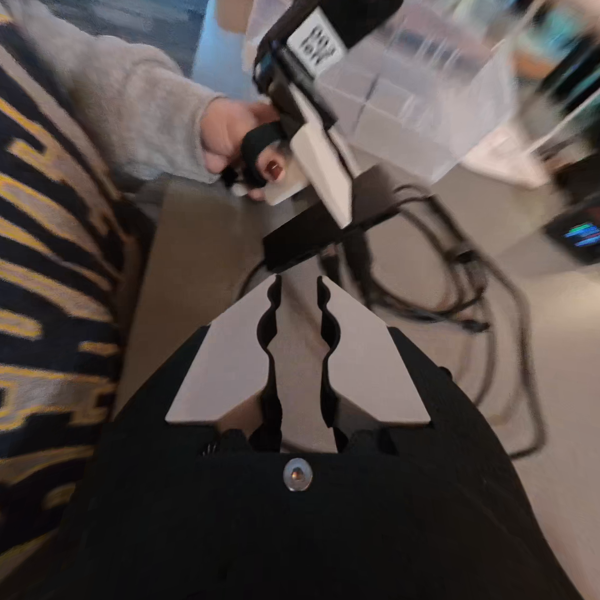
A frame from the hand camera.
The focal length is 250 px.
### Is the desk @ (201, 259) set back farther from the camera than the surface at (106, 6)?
no

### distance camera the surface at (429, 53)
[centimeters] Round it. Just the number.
38

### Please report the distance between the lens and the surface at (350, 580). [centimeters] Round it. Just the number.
4

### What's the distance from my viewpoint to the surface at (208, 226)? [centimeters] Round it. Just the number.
24

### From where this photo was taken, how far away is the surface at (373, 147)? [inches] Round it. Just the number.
13

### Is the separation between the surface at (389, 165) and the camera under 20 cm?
no

